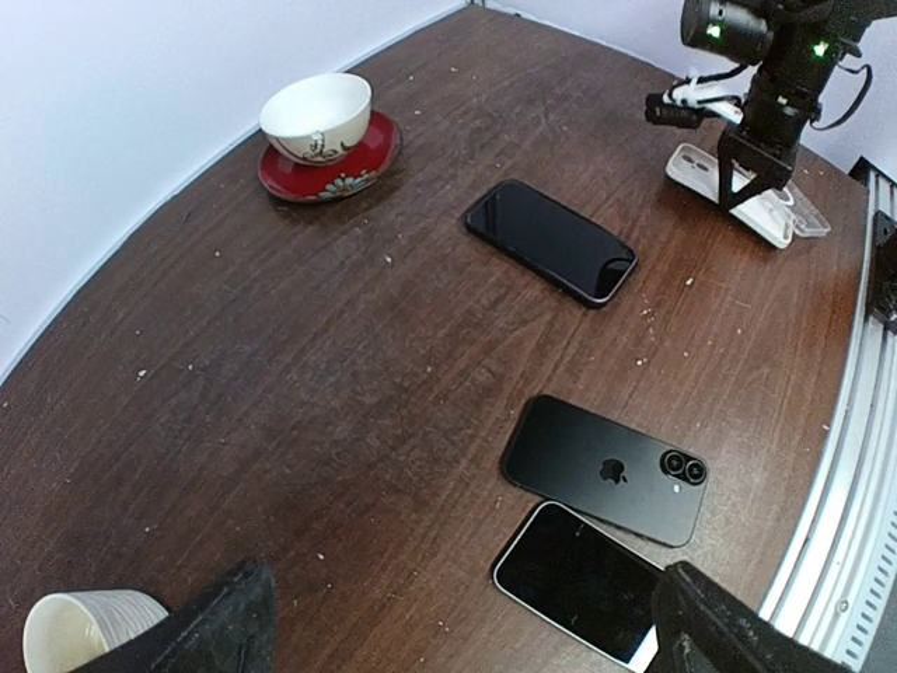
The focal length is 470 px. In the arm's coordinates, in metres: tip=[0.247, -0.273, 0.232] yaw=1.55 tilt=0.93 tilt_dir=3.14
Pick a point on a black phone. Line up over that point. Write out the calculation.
Black phone: pixel (578, 255)
Where the gripper would land: (475, 592)
Gap right in the image ≈ 0.091 m
Gap up in the image ≈ 0.264 m
Image right, in the arm's axes = (cos(yaw), sin(yaw)) = (cos(1.55), sin(1.55)) = (0.021, 1.000)
Image up, in the arm's axes = (-sin(yaw), cos(yaw)) = (-1.000, 0.021)
Move = gap right * image right + gap up * image up = 0.091 * (0.021, 1.000) + 0.264 * (-1.000, 0.021) = (-0.262, 0.097) m
Goal = tip + move = (0.247, -0.273) + (-0.262, 0.097) = (-0.015, -0.176) m
Distance to move = sqrt((-0.262)^2 + 0.097^2) = 0.279 m
Lined up before the move (within 0.02 m)? 0.279 >= 0.02, so no
